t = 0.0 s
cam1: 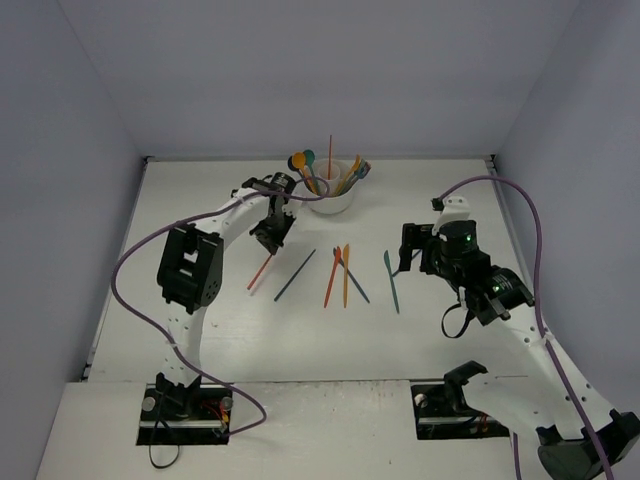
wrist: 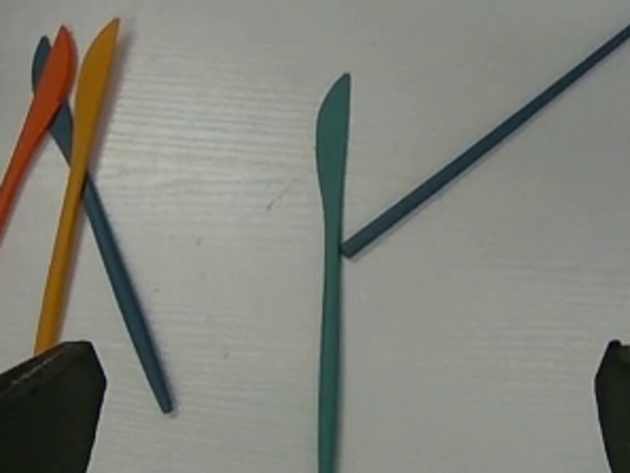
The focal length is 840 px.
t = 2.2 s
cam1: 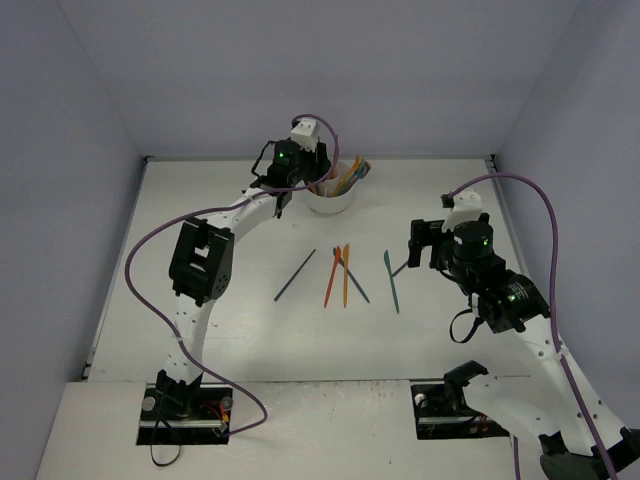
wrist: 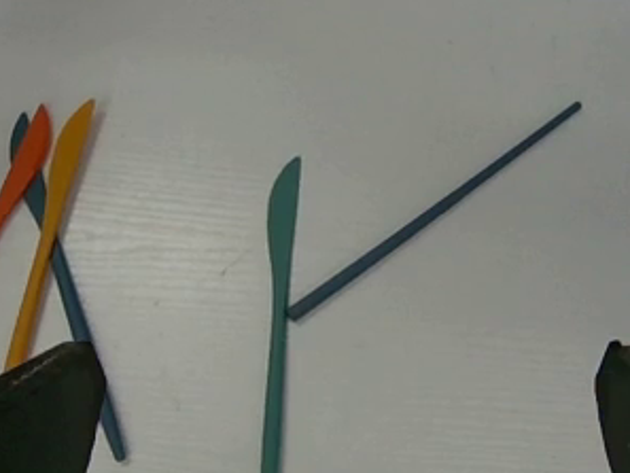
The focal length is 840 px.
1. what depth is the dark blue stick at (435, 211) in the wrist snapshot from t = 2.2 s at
~41.8 cm
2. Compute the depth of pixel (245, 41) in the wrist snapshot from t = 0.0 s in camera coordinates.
~39.2 cm
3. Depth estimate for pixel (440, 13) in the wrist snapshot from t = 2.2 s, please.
~45.1 cm
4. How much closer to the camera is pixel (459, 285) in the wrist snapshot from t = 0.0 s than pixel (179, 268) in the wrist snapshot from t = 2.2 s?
5.5 cm
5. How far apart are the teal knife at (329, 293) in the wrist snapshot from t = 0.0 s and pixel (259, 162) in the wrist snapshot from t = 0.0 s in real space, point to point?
~6.8 cm
